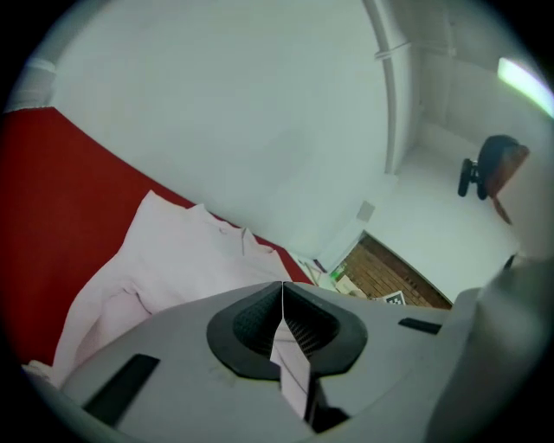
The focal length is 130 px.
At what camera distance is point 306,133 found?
48.1 cm

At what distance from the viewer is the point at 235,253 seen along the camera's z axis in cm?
35.4

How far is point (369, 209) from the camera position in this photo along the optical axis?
1.268 m

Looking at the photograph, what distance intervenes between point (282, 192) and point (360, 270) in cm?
139.3

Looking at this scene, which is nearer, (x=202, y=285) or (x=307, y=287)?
(x=307, y=287)

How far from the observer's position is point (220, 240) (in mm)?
345

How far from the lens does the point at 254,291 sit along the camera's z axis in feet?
0.298

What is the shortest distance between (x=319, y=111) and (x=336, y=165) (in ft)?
1.096

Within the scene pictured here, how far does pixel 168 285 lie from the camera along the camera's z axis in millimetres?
128

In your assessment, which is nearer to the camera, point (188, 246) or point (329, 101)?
point (188, 246)

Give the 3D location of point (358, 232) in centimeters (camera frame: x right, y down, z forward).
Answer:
(89.5, 15.5, 135.4)

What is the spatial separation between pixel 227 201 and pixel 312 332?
0.468 meters

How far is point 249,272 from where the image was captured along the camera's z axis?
0.318 meters

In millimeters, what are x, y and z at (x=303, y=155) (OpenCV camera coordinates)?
(103, -279, 537)

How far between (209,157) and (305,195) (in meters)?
0.500

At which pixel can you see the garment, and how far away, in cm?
(164, 260), 15.1 cm

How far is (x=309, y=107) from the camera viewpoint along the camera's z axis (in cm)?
41.4

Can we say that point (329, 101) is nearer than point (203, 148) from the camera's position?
No
